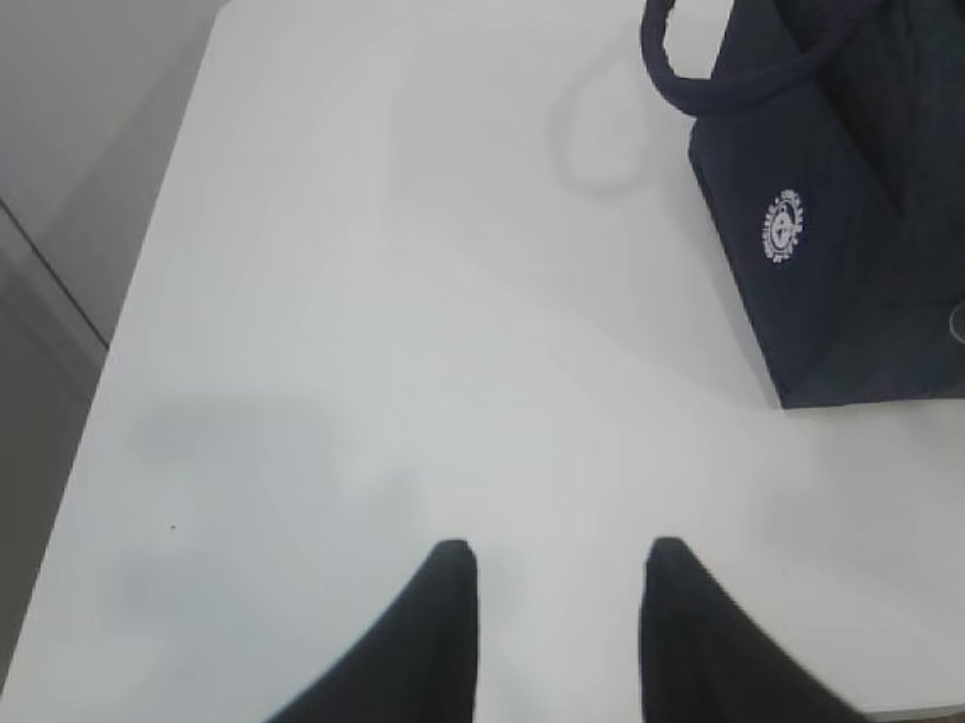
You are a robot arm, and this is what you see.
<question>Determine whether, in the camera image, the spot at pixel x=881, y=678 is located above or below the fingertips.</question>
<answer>Below.</answer>
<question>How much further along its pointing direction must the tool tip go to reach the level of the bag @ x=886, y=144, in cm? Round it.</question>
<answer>Approximately 23 centimetres.</answer>
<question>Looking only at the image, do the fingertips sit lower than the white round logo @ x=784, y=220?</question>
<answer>Yes.</answer>
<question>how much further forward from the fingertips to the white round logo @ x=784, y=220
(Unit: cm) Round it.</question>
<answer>Approximately 29 centimetres.</answer>
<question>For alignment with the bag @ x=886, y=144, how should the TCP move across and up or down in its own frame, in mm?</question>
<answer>127 millimetres right, 42 millimetres up.</answer>
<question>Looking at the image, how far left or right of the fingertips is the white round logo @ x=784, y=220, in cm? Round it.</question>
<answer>11 centimetres right.</answer>
